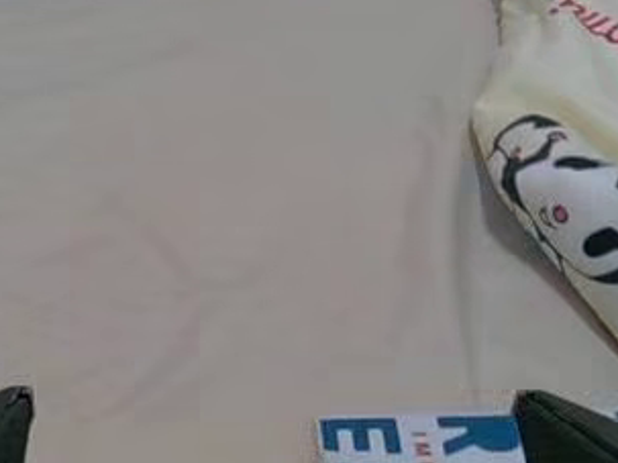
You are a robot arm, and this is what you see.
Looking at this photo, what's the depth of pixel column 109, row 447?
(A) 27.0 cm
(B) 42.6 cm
(B)
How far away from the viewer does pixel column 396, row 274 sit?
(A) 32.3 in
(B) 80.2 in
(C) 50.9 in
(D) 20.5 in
(D)
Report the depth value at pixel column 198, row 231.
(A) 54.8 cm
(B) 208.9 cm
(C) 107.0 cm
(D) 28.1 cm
(A)
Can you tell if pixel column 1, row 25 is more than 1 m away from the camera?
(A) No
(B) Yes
(A)
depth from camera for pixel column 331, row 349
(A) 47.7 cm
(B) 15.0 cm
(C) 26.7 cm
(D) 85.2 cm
(A)
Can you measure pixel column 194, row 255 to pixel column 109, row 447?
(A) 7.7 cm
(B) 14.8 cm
(B)
